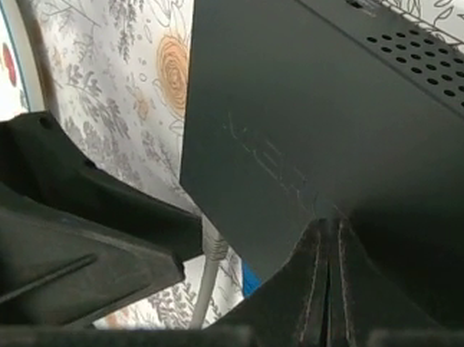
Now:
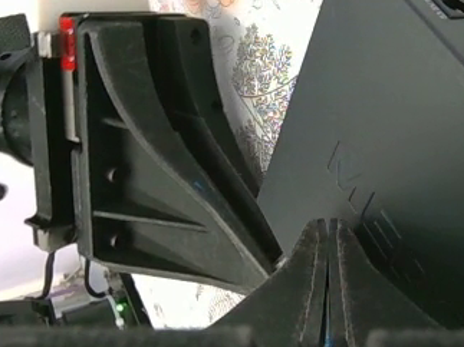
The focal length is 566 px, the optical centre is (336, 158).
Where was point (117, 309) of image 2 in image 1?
out of view
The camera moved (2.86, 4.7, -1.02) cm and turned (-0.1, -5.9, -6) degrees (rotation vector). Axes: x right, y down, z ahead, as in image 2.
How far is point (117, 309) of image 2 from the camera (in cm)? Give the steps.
In image 1: out of view, so can't triangulate
Depth by eye ≈ 55.1 cm
